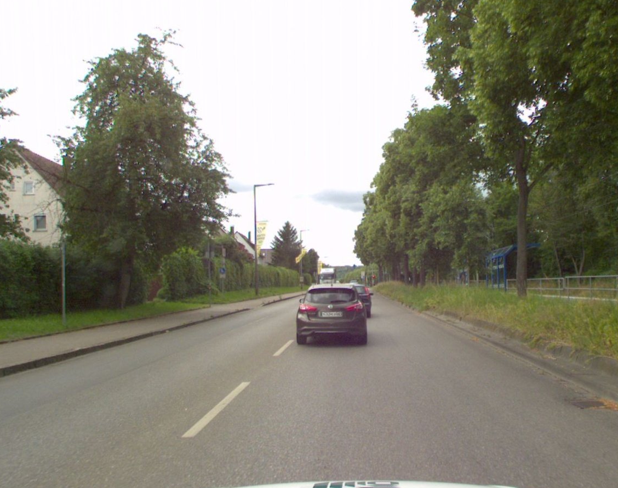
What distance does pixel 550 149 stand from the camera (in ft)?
35.2

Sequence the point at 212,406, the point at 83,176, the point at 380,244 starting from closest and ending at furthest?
the point at 212,406 → the point at 83,176 → the point at 380,244

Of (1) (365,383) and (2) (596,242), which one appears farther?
(2) (596,242)

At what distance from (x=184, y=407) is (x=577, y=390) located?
5.42 metres

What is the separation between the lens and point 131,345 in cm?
1516

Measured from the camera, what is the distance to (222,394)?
7.43 meters

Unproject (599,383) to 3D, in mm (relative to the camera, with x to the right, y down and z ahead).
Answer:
(4076, 1920, 7014)

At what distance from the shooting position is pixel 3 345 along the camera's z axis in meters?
14.1

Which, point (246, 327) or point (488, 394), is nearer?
point (488, 394)

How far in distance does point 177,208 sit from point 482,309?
16.0 meters

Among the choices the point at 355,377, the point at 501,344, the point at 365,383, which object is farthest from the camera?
the point at 501,344

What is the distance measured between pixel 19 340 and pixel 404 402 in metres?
12.3

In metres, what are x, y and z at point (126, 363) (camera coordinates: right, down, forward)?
(-3.73, 2.47, 11.19)

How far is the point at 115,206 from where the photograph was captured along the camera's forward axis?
82.1 ft

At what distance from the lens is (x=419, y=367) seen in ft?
30.5

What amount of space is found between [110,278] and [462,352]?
21.9m

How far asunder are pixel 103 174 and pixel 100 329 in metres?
8.38

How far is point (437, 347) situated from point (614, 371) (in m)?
5.19

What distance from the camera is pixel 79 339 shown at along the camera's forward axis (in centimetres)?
1546

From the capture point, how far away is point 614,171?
1380 inches

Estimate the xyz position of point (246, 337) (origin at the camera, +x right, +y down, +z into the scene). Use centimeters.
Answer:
(-175, 274, 1568)

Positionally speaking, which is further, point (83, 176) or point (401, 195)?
point (401, 195)

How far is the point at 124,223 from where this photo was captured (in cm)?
2424
